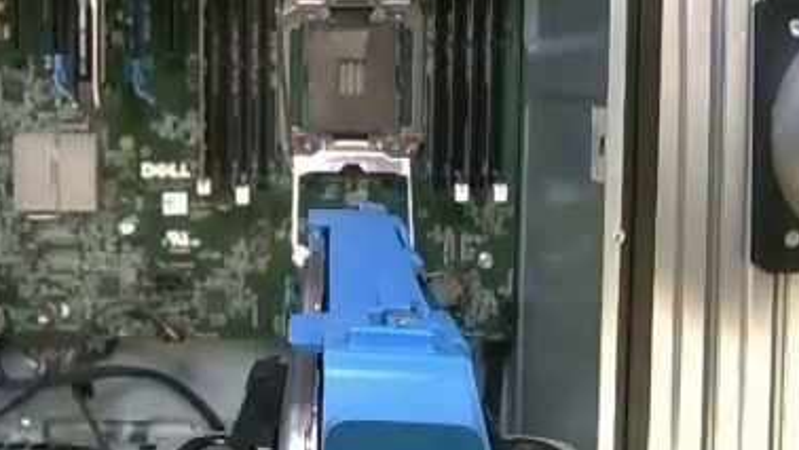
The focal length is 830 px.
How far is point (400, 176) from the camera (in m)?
0.45
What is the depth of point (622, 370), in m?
0.31
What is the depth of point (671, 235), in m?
0.48
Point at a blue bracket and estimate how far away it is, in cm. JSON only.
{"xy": [402, 417], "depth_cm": 9.5}
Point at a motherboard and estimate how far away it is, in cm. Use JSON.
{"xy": [223, 17], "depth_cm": 44.1}
